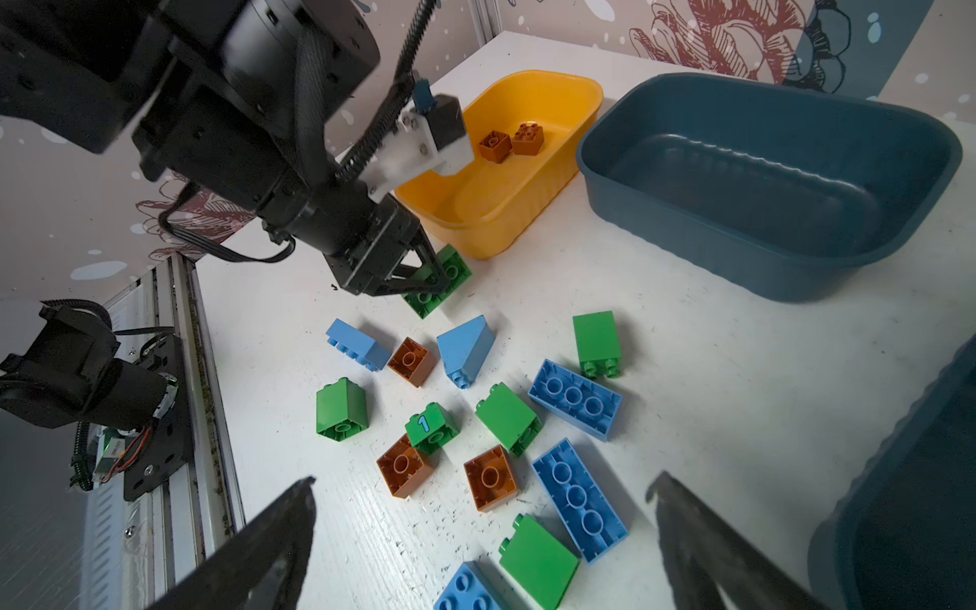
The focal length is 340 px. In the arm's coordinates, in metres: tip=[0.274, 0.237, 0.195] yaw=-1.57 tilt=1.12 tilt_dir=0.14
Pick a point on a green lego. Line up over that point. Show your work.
Green lego: pixel (540, 562)
Where the gripper would land: (552, 534)
Offset right in the picture ≈ -0.009 m
Offset up in the picture ≈ -0.013 m
Picture right, in the arm's axes = (cos(yaw), sin(yaw)) = (cos(-1.57), sin(-1.57)) = (0.001, -1.000)
Picture up, in the arm's axes = (-sin(yaw), cos(yaw)) = (1.000, 0.001)
Move = offset right × picture right + offset up × picture up = -0.009 × (0.001, -1.000) + (-0.013) × (1.000, 0.001) = (-0.013, 0.009) m
Target = tip + move = (0.274, 0.237) + (-0.013, 0.009) = (0.261, 0.246) m
Distance to move = √((-0.013)² + 0.009²) = 0.016 m
Already lined up (within 0.02 m)? 0.016 < 0.02, so yes
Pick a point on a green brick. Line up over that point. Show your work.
Green brick: pixel (340, 399)
Where the gripper would land: (552, 534)
Offset right in the picture ≈ -0.179 m
Offset up in the picture ≈ 0.102 m
Picture right, in the arm's axes = (cos(yaw), sin(yaw)) = (cos(-1.57), sin(-1.57)) = (0.001, -1.000)
Picture up, in the arm's axes = (-sin(yaw), cos(yaw)) = (1.000, 0.001)
Move = offset right × picture right + offset up × picture up = -0.179 × (0.001, -1.000) + 0.102 × (1.000, 0.001) = (0.102, 0.179) m
Target = tip + move = (0.274, 0.237) + (0.102, 0.179) = (0.376, 0.416) m
Distance to move = √(0.102² + 0.179²) = 0.206 m
Already lined up (within 0.02 m)? 0.206 ≥ 0.02, so no
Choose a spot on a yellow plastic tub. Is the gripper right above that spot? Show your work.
Yellow plastic tub: pixel (462, 200)
Where the gripper would land: (552, 534)
Offset right in the picture ≈ -0.077 m
Offset up in the picture ≈ 0.349 m
Picture right, in the arm's axes = (cos(yaw), sin(yaw)) = (cos(-1.57), sin(-1.57)) = (0.001, -1.000)
Picture up, in the arm's axes = (-sin(yaw), cos(yaw)) = (1.000, 0.001)
Move = offset right × picture right + offset up × picture up = -0.077 × (0.001, -1.000) + 0.349 × (1.000, 0.001) = (0.349, 0.077) m
Target = tip + move = (0.274, 0.237) + (0.349, 0.077) = (0.623, 0.314) m
Distance to move = √(0.349² + 0.077²) = 0.357 m
Lined up (within 0.02 m)? 0.357 ≥ 0.02, so no
